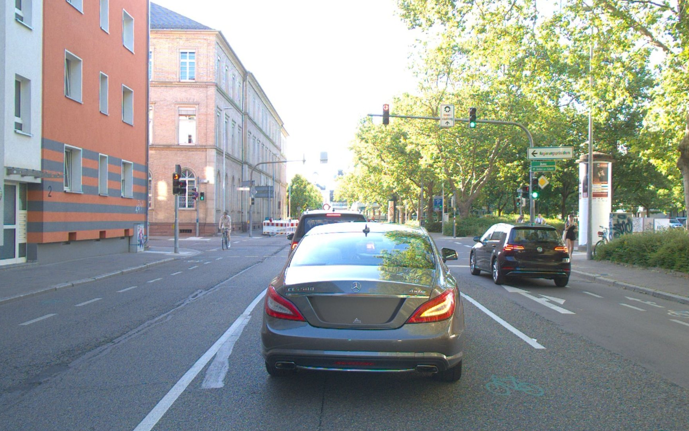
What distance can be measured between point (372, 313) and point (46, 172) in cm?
1566

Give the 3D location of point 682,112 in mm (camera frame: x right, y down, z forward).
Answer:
(9243, -2685, 17215)

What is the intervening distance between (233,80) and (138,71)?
88.3 feet

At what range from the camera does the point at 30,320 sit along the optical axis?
31.8 ft

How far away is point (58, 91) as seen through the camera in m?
18.9

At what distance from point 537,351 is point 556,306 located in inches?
163

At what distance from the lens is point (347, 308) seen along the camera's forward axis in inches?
203

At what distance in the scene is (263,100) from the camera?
67.9m

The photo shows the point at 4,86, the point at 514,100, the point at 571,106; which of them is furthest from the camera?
the point at 571,106

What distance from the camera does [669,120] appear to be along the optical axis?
1805 centimetres

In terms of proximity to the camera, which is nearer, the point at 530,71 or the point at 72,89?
the point at 72,89

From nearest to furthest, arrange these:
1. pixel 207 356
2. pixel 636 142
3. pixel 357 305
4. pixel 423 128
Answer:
pixel 357 305 < pixel 207 356 < pixel 636 142 < pixel 423 128

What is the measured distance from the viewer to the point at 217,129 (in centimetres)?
4538

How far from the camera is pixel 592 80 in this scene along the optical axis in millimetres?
22342

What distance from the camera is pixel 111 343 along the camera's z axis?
8.08m

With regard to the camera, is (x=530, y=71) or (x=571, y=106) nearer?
(x=530, y=71)

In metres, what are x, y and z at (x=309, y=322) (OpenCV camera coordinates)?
(-0.28, 0.82, 5.09)

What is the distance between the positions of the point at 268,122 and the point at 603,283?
198 feet

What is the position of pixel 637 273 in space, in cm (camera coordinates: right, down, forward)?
(798, 151, 1715)

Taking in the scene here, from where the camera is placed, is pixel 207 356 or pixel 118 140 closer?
pixel 207 356

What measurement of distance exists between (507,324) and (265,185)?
6173 cm

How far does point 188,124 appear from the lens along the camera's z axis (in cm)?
4457

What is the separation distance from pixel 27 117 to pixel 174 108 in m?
27.5
